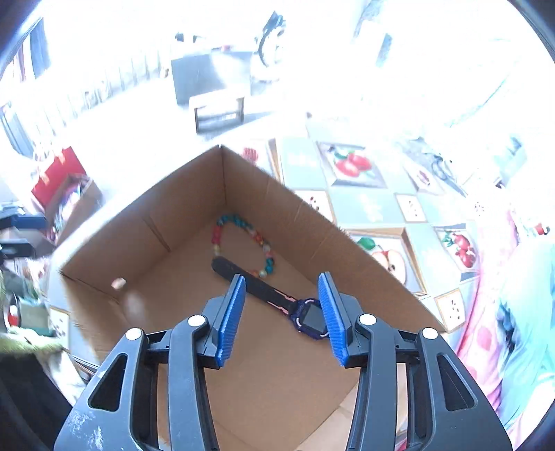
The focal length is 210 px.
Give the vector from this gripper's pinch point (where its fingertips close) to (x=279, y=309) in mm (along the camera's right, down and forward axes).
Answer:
(-4, 41, 65)

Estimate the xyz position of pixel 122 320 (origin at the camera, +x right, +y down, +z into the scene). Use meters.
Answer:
(-0.164, 0.094, 0.158)

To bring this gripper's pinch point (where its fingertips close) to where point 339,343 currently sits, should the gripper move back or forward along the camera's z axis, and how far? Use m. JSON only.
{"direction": "back", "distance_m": 0.060}

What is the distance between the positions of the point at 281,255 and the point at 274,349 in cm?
9.9

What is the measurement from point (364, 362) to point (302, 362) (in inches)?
5.40

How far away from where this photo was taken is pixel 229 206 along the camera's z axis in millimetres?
242

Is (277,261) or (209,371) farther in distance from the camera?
(277,261)

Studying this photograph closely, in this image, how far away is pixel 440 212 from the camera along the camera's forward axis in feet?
0.988

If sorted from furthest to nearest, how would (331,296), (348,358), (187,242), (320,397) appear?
(187,242) > (320,397) > (331,296) > (348,358)

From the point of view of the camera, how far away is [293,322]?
187 mm

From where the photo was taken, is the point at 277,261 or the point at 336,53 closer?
the point at 277,261

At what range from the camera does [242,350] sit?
17.1cm

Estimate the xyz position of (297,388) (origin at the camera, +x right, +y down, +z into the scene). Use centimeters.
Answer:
(1.3, 14.9, 15.9)

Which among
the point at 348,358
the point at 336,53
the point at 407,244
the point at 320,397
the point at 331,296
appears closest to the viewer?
the point at 348,358

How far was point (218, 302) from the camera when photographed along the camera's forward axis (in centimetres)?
8.8

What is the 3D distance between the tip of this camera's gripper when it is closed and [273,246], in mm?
102

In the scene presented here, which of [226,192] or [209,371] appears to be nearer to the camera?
[209,371]

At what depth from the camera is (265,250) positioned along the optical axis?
0.227 metres

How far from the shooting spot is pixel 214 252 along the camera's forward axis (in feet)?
0.711

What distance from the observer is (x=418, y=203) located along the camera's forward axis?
0.299m

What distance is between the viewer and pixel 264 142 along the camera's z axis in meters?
0.305

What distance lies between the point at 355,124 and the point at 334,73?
1.386 meters

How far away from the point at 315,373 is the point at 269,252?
0.446 feet

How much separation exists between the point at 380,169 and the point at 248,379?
13.53 inches

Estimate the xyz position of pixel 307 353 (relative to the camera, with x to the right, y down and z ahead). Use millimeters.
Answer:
(23, 119, 178)

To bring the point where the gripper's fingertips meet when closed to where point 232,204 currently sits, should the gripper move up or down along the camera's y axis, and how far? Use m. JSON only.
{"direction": "up", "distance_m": 0.064}
